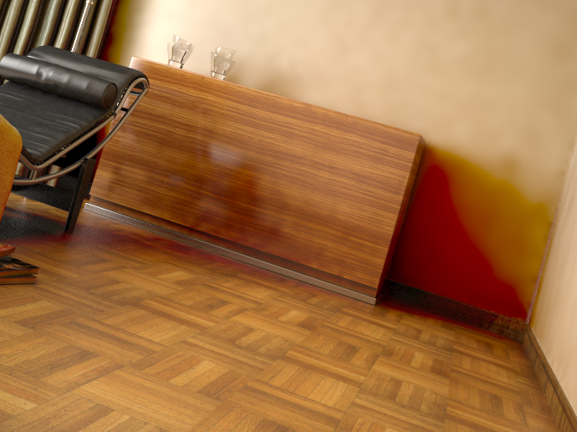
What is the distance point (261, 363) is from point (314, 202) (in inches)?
67.3

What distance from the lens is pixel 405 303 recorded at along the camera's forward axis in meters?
4.17

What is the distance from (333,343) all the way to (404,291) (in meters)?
1.53

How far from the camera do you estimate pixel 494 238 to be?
4.09 metres

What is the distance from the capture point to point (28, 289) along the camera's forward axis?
2.31 m

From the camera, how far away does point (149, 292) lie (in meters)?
2.71

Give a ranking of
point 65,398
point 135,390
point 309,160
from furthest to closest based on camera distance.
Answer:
point 309,160
point 135,390
point 65,398

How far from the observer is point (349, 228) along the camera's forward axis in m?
3.83

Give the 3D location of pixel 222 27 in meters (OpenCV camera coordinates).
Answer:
(-0.41, -1.16, 4.45)

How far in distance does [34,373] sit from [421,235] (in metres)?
2.82

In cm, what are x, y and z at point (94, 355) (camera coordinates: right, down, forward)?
(-47, 34, 190)

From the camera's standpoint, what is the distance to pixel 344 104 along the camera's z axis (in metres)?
4.27

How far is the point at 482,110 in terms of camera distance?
13.4 feet

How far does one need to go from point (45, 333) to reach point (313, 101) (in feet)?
8.74

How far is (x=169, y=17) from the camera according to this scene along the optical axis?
4.53m

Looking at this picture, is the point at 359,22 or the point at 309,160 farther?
the point at 359,22

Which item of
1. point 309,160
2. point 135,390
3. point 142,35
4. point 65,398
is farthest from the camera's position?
point 142,35

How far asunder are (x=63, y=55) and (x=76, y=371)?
7.34ft

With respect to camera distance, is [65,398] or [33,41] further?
[33,41]

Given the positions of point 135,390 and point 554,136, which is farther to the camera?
point 554,136

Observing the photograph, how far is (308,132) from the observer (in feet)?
12.7

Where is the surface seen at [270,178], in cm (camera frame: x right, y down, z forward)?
(-9, -20, 393)

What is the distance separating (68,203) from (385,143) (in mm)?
1568
